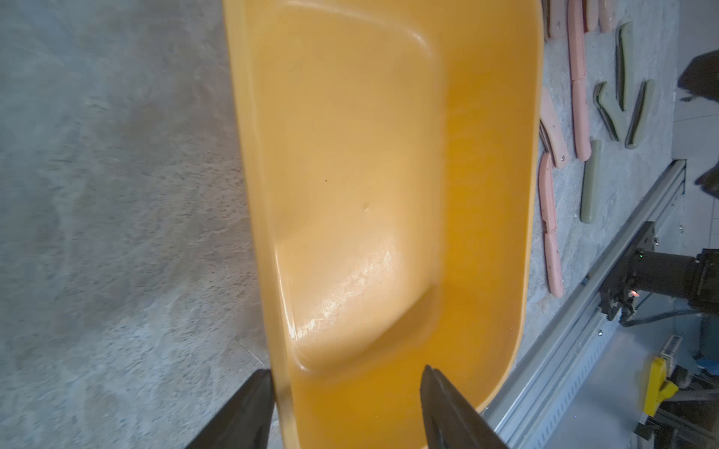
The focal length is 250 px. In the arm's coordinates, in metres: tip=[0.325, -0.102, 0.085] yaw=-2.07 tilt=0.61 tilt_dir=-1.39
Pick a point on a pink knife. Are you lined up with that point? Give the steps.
Pink knife: pixel (548, 209)
Where the gripper would land, going straight down: (297, 311)
Offset right in the picture ≈ 0.291 m
Offset up in the picture ≈ 0.057 m
Picture right, in the arm's axes = (cos(yaw), sin(yaw)) = (cos(-2.07), sin(-2.07)) = (-0.479, -0.878)
Picture up, in the arm's axes = (-sin(yaw), cos(yaw)) = (0.878, -0.479)
Move = offset right × picture right + offset up × picture up = 0.291 × (-0.479, -0.878) + 0.057 × (0.878, -0.479) = (-0.089, -0.283) m
Target = tip + move = (0.325, -0.102) + (-0.089, -0.283) = (0.236, -0.385) m
Length of the move = √((-0.089)² + (-0.283)²) = 0.297 m
Lined up (within 0.02 m)? 0.297 ≥ 0.02, so no
